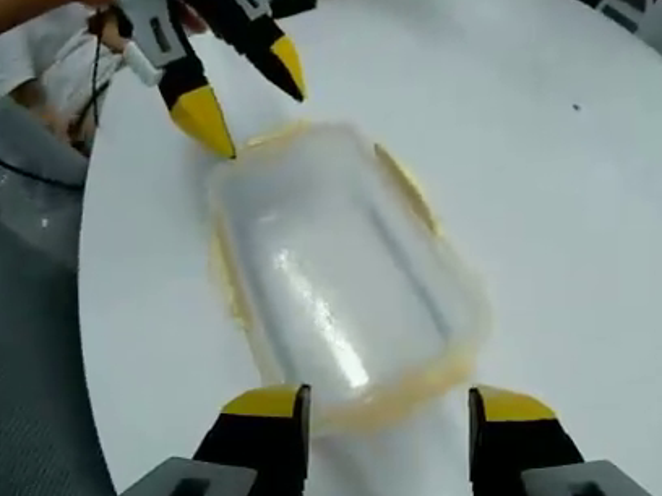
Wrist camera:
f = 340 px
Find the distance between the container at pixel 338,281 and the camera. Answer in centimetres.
23.9

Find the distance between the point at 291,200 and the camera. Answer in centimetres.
28.0

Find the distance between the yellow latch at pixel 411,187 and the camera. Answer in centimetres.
27.3

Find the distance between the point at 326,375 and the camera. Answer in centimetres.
20.6

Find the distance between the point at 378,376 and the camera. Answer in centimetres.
20.2

